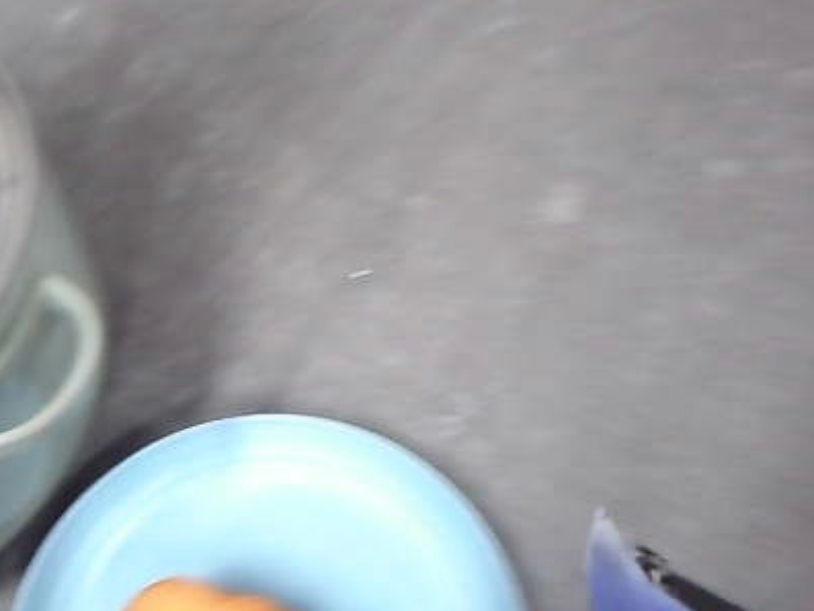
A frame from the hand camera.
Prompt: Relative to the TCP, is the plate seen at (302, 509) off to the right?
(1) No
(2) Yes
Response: 2

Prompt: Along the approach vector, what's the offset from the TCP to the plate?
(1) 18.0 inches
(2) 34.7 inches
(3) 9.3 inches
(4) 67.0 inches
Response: 3

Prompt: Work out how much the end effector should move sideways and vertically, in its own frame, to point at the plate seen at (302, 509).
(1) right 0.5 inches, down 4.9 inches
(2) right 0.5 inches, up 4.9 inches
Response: 1

